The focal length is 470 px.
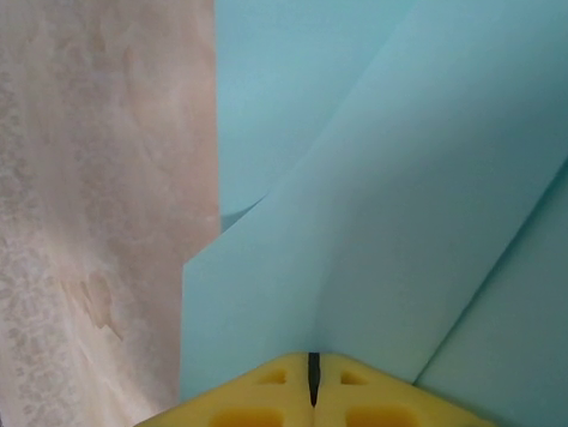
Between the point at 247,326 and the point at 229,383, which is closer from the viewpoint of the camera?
the point at 229,383

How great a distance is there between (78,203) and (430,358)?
169mm

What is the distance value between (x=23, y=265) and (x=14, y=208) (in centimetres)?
4.2

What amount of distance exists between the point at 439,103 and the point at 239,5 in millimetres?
49

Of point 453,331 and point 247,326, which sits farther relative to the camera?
point 247,326

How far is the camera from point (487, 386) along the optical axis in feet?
0.220

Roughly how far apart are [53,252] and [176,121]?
16.4 centimetres

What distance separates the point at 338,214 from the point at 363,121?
18mm

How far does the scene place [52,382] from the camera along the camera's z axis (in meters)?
0.330

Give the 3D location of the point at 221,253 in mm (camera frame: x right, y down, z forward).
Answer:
(-15, 10, 117)

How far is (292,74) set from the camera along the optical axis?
0.279 ft

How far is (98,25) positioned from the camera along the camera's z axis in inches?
5.80

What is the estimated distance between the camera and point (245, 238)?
10.7cm

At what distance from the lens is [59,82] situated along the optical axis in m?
0.188

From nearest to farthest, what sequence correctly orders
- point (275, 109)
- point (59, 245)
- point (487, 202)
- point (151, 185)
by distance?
point (487, 202) < point (275, 109) < point (151, 185) < point (59, 245)

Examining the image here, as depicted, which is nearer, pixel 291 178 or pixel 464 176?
pixel 464 176

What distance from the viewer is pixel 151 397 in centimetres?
18.1

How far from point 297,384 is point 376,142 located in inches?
1.63

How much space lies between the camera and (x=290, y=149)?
0.090 m

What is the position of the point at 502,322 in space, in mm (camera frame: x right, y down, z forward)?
(30, 15, 63)

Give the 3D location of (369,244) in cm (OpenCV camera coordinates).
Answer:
(1.5, 0.5, 8.0)

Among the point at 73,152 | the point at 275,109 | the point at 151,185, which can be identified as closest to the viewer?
the point at 275,109

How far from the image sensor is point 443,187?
67mm
